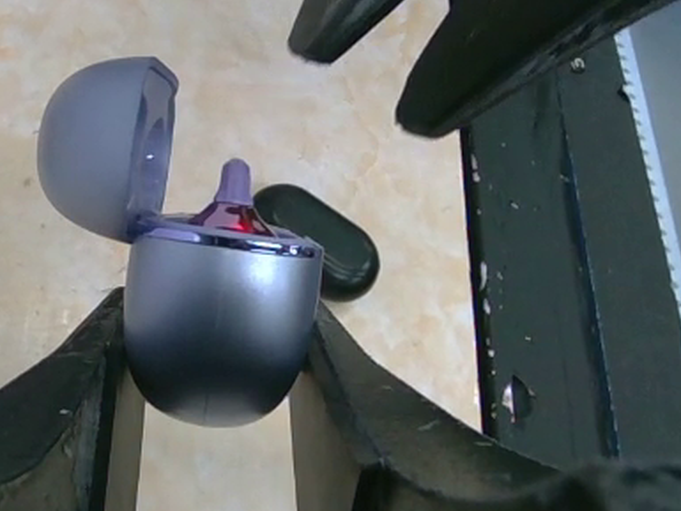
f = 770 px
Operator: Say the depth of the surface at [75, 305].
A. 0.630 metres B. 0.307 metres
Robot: B
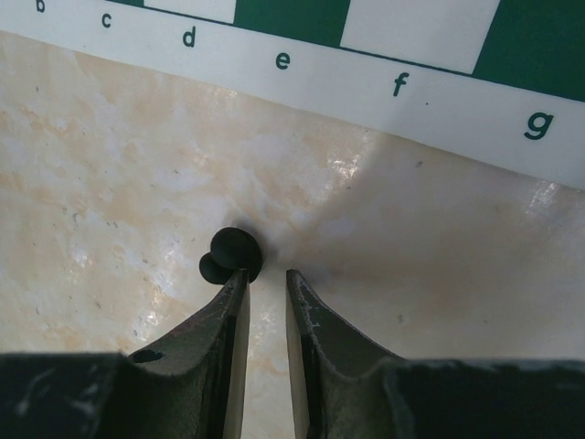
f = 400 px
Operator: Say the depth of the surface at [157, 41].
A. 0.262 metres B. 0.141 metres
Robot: B
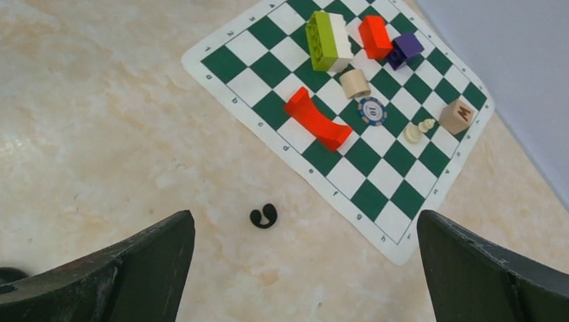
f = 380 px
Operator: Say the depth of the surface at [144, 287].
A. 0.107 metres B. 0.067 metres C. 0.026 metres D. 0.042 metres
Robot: A
